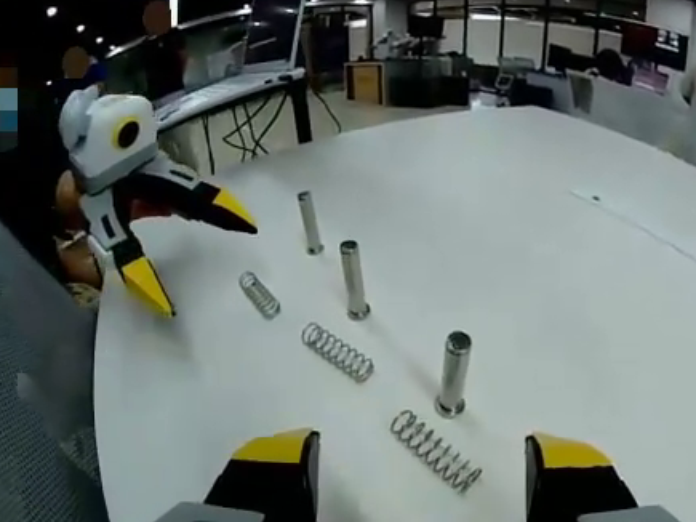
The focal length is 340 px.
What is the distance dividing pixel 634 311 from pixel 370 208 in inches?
11.33

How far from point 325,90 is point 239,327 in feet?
20.138

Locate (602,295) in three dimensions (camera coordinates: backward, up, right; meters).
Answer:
(-0.221, -0.025, 0.207)

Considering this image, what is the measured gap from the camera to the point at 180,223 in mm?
435

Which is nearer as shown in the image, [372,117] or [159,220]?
[159,220]

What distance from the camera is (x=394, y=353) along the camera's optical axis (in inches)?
8.29

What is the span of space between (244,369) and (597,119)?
4.152 feet

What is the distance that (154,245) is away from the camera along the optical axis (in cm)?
39.4

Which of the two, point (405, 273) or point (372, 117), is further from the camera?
point (372, 117)

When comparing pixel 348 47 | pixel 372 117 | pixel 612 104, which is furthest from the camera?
pixel 348 47

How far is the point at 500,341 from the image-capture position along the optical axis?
0.204 m

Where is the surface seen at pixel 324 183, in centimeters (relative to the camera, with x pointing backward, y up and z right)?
(-46.0, 10.7, -3.5)

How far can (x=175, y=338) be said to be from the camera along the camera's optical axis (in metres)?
0.250

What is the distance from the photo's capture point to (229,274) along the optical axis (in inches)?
12.29

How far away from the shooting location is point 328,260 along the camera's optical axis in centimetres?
30.7

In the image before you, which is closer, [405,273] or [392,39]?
[405,273]

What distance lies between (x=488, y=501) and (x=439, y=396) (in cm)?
6.6

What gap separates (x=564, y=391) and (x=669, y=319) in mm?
140

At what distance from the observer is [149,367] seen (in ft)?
0.748

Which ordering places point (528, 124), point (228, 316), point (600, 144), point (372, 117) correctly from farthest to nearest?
point (372, 117) → point (528, 124) → point (600, 144) → point (228, 316)

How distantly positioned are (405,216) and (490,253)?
0.105 metres

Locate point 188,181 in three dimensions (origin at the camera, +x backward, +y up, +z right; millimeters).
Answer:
(-275, 71, -145)

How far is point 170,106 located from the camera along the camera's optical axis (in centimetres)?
59.4
